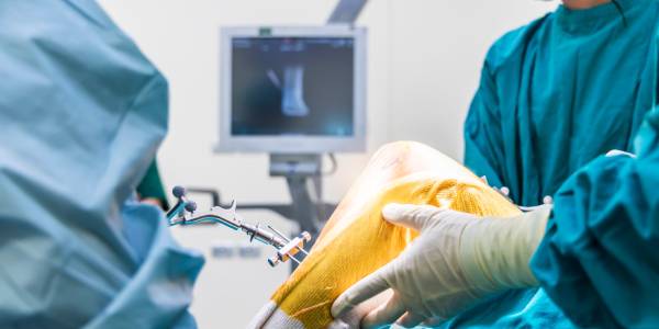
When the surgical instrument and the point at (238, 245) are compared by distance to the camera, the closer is the surgical instrument.
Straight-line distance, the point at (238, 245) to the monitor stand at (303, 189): 46 centimetres.
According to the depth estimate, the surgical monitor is 298 centimetres from the camera.
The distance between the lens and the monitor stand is 293 centimetres.
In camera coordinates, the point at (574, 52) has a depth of 217 centimetres.
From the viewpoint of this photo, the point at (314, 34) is 296 centimetres away.
